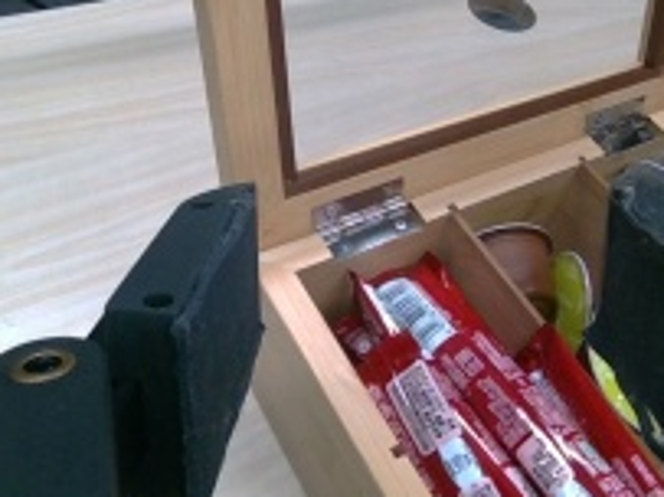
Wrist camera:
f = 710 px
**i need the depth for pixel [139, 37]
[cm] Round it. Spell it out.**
Forty-two centimetres.

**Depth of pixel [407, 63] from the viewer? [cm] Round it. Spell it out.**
Twenty-five centimetres.

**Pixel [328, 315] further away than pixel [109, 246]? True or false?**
False.

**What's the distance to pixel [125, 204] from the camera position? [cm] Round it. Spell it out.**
Thirty-four centimetres.

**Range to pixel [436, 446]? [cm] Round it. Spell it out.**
Twenty-one centimetres.

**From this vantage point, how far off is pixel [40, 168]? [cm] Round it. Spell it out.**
Thirty-five centimetres.

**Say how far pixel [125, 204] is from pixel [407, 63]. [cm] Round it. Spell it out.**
Sixteen centimetres.

